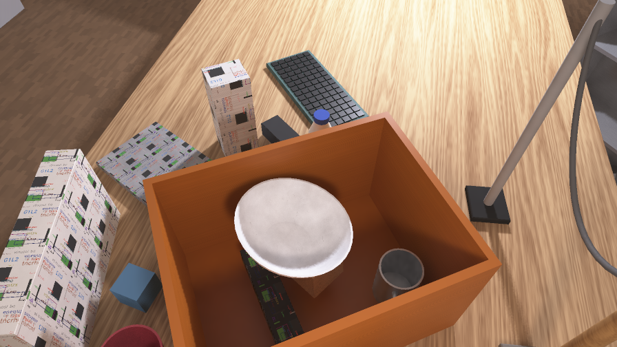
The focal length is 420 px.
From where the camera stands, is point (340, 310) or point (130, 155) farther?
point (130, 155)

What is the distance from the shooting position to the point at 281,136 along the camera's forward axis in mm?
915

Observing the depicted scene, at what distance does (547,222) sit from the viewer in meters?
0.83

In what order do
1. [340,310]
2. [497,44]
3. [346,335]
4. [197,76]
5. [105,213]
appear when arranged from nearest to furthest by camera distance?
1. [346,335]
2. [340,310]
3. [105,213]
4. [197,76]
5. [497,44]

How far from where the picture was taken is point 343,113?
3.251ft

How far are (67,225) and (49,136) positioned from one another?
4.874 feet

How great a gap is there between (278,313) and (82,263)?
0.32m

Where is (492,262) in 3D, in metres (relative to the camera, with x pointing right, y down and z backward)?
(0.231, 0.112, -0.528)

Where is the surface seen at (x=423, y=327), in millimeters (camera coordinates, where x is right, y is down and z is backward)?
(170, 228, -624)

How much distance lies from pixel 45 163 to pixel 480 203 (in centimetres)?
77.9

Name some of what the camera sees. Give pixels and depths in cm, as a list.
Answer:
- mug (397, 273): 74.8 cm
- bowl (293, 228): 67.9 cm
- box (273, 301): 68.3 cm

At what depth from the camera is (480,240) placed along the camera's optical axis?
54.8 cm

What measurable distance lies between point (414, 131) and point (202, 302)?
594 millimetres

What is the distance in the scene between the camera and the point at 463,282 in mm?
523

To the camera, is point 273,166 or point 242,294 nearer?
point 273,166

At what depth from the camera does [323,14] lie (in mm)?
1292

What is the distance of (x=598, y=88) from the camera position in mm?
1610

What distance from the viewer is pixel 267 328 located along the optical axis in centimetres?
69.0
